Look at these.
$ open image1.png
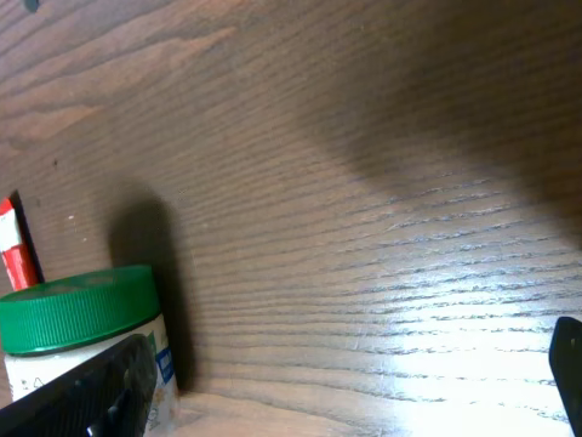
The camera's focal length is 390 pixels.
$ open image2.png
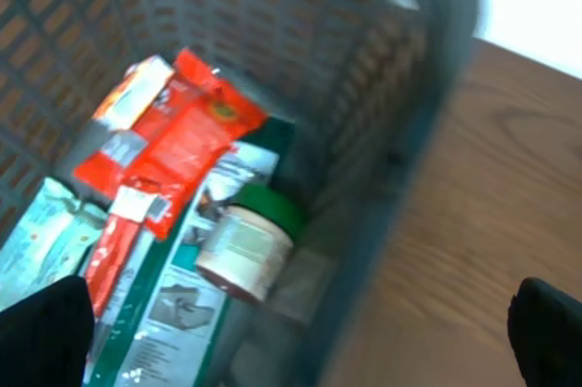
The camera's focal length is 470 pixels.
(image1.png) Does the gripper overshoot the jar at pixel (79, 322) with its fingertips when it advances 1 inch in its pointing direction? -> No.
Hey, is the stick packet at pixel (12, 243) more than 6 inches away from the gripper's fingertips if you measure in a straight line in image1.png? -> Yes.
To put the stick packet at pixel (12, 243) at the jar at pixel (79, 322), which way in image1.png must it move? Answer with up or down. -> down
